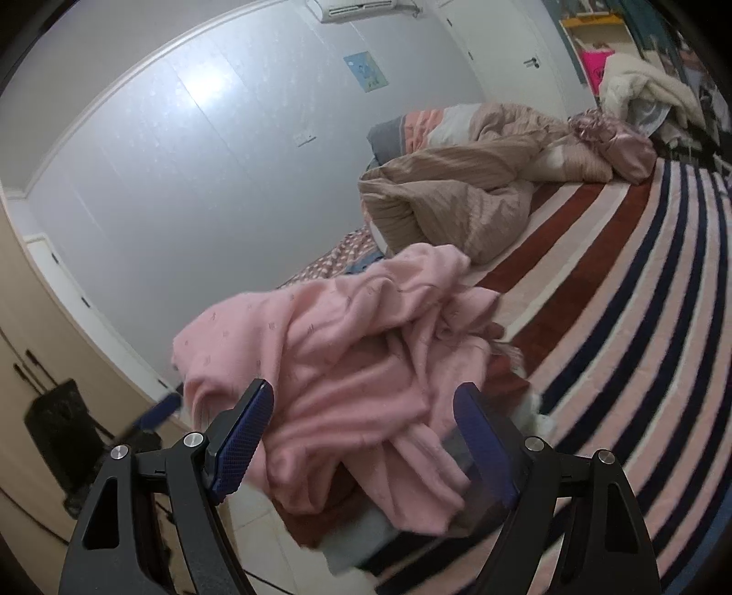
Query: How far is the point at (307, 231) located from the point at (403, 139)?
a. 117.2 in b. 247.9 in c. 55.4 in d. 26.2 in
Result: c.
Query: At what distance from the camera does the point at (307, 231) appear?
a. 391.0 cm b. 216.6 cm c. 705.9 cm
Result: b.
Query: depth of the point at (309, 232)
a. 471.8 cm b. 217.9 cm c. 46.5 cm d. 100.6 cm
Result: b.
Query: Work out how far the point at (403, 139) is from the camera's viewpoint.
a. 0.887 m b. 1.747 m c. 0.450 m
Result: a.
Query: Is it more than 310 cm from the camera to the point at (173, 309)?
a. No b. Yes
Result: a.
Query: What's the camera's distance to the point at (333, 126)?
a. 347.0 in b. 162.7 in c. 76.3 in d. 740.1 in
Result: c.
